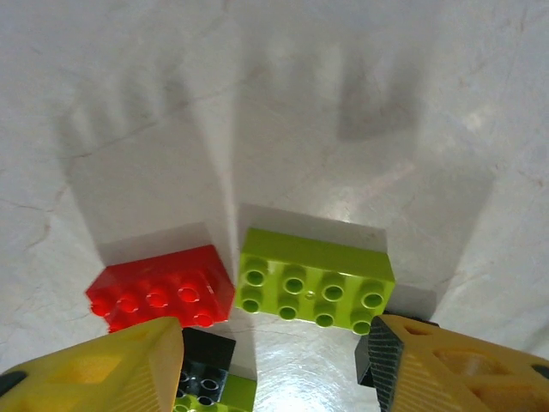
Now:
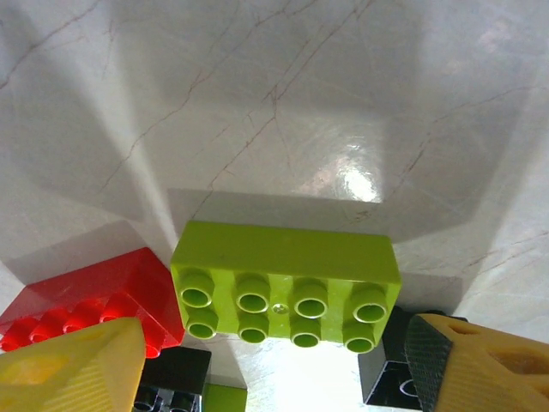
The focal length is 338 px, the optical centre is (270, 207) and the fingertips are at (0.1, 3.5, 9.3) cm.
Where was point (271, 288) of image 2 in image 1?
[307, 277]
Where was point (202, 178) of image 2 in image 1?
[267, 199]
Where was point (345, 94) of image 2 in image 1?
[369, 157]
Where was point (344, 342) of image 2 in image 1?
[351, 324]
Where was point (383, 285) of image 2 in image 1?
[382, 282]
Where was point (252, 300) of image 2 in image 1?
[294, 284]
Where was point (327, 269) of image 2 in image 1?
[346, 267]
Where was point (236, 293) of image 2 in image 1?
[283, 278]
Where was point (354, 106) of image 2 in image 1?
[374, 164]
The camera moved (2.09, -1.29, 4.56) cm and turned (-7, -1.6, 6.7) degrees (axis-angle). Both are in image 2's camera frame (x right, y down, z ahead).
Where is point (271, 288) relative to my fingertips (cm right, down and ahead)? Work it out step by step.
Same point in image 1: (307, 277)
Lens distortion: small
With the camera's turn undone = (307, 277) rotated by (7, 1.6, -6.7) degrees = (321, 230)
Shift in y = 230 - 288 = -58 px
Pixels from centre = 230 - 207 = 23 px
Depth = (focal length * move down - pixels from centre * move ahead) / shift = (338 * (-1.29) - 23 * 4.56) / (-58) = (-436.02 - 104.88) / (-58) = -540.9 / (-58) = 9.3 cm
Right of the camera = (x - centre x) * depth / focal length = (271 - 270) * 9.3 / 338 = 0.0 cm
Down from the camera = (y - centre y) * depth / focal length = (288 - 207) * 9.3 / 338 = 2.2 cm
From the fingertips = (right, down, depth) - fingertips = (0.0, 2.2, 9.3) - (0.1, 3.5, 9.3) = (-0.1, -1.3, 0.0) cm
Between the fingers? maybe
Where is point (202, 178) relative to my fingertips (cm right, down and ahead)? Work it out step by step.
Same point in image 1: (267, 199)
Lens distortion: small
With the camera's turn undone = (267, 199) rotated by (7, 1.6, -6.7) degrees = (273, 157)
Shift in x = 273 - 202 = 71 px
Pixels from centre = 273 - 270 = 3 px
Depth = (focal length * move right - pixels from centre * move ahead) / shift = (338 * 2.09 - 3 * 4.56) / 71 = (706.42 - 13.68) / 71 = 692.74 / 71 = 9.8 cm
Right of the camera = (x - centre x) * depth / focal length = (202 - 270) * 9.8 / 338 = -2.0 cm
Down from the camera = (y - centre y) * depth / focal length = (178 - 207) * 9.8 / 338 = -0.8 cm
From the fingertips = (right, down, depth) - fingertips = (-2.0, -0.8, 9.8) - (0.1, 3.5, 9.3) = (-2.1, -4.3, 0.5) cm
Between the fingers? no
